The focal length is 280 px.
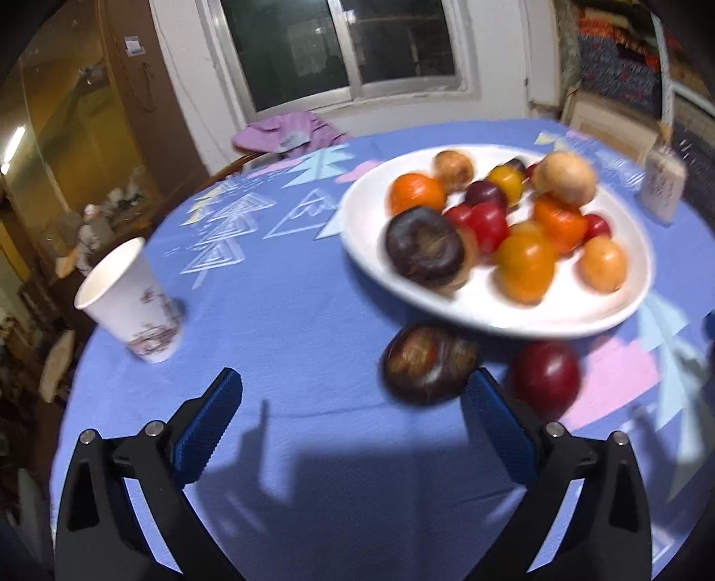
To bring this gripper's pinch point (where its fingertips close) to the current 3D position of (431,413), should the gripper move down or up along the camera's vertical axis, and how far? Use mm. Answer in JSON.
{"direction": "down", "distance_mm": 23}

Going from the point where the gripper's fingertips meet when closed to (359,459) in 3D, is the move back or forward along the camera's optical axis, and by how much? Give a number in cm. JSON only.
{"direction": "back", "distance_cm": 1.8}

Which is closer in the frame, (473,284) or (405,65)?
(473,284)

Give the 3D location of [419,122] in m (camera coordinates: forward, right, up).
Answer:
(1.074, 0.306, 0.800)

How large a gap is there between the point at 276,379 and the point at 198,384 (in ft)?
0.203

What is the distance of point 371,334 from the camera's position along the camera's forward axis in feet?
0.529

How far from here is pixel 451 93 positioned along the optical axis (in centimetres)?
99.1

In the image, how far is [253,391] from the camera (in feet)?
0.489

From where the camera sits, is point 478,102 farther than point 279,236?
Yes

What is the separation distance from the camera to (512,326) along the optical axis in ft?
0.332

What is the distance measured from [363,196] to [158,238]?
1.131 feet

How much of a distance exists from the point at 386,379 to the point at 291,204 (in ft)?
0.816

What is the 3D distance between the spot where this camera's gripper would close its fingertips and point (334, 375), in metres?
0.022

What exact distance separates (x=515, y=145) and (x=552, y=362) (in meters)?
0.400

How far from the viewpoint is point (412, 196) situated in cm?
17.6

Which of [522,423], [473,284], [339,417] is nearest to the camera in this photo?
[522,423]

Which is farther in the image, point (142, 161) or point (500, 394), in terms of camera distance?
point (142, 161)

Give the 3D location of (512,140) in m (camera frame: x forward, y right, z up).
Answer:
(0.345, 0.262, 0.254)

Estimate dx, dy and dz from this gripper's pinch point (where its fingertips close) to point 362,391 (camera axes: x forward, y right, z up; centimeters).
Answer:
(0.7, 0.5, -1.5)

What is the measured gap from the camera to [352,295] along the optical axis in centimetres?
18.6

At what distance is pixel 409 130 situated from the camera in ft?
1.352

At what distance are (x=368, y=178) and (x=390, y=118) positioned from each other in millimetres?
1092

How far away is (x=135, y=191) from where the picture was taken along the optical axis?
0.945 meters

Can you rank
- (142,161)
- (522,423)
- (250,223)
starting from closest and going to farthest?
1. (522,423)
2. (250,223)
3. (142,161)

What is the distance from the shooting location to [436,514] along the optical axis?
0.283 feet

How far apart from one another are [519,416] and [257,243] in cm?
26.1

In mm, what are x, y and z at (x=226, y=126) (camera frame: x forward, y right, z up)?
(1002, -589, 781)
